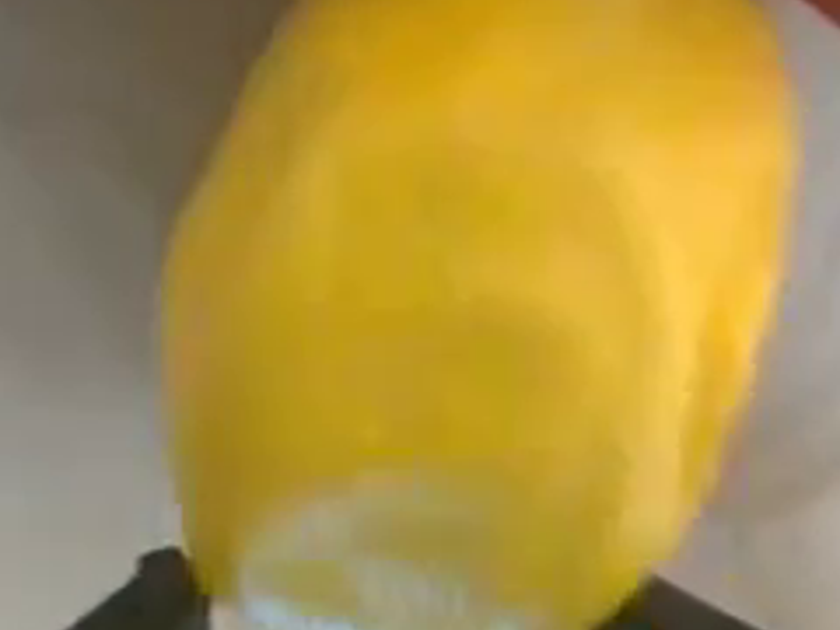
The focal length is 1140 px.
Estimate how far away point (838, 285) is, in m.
0.126
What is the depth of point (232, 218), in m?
0.085
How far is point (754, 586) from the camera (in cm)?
15.6
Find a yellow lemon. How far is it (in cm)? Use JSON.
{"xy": [477, 253], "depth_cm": 7.8}
